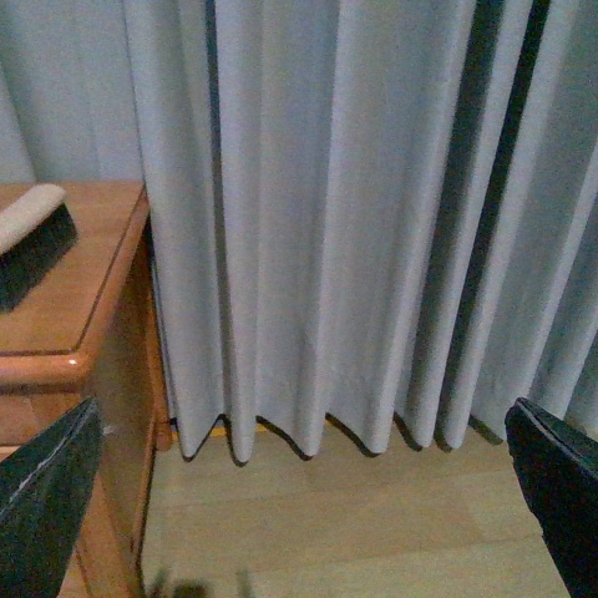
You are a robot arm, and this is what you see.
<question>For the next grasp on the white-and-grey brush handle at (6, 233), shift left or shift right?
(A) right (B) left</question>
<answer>(B) left</answer>
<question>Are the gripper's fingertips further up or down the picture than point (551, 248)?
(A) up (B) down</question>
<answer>(B) down</answer>
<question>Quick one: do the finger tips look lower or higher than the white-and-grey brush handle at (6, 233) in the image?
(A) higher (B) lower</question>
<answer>(B) lower</answer>
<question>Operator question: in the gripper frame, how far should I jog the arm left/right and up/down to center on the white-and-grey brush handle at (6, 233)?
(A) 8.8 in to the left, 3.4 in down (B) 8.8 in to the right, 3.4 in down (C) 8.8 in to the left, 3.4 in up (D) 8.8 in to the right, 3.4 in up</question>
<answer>(A) 8.8 in to the left, 3.4 in down</answer>
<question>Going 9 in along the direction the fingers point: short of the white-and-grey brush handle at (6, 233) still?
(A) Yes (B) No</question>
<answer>(A) Yes</answer>
